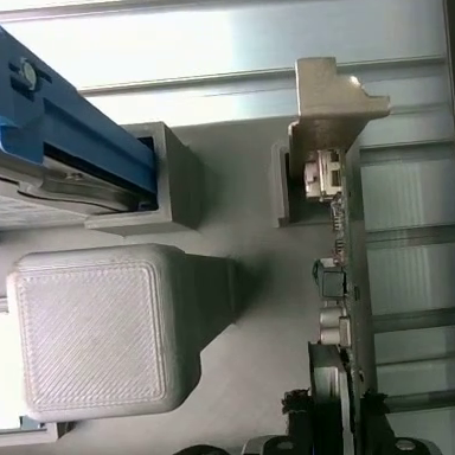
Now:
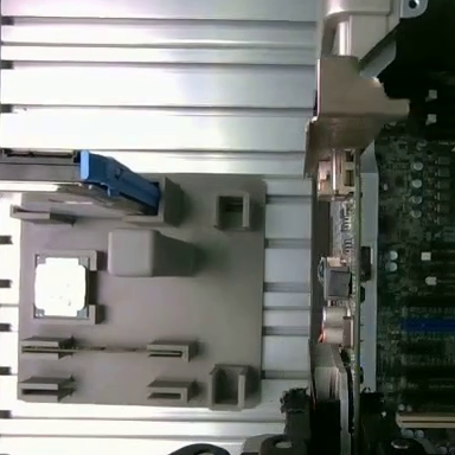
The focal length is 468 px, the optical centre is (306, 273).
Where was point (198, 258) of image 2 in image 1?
[244, 287]
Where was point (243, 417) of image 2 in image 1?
out of view
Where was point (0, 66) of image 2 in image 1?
out of view
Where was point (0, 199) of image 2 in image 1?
out of view
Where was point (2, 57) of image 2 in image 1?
out of view
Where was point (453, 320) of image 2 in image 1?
out of view
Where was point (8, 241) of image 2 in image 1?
out of view
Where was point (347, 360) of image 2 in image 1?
on the gripper
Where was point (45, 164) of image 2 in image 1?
out of view
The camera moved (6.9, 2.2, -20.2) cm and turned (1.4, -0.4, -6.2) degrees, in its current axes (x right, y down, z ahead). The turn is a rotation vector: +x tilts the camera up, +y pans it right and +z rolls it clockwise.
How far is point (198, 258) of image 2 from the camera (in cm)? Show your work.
In image 1: (244, 287)
Lens distortion: small
Without the rotation = (244, 287) rotated by (-1.4, 0.4, 6.2) degrees = (245, 292)
Shift in x = 245 − 198 = 47 px
Pixels from centre = 245 − 306 = -61 px
Depth = (focal length × move right − pixels from centre × move ahead) / shift = (468 × 6.9 − (-61) × (-20.2)) / 47 = (3229.2 − 1232.2) / 47 = 1997 / 47 = 42.5 cm
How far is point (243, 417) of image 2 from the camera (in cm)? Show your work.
In image 1: out of view, so can't triangulate
Depth ≈ 42.3 cm
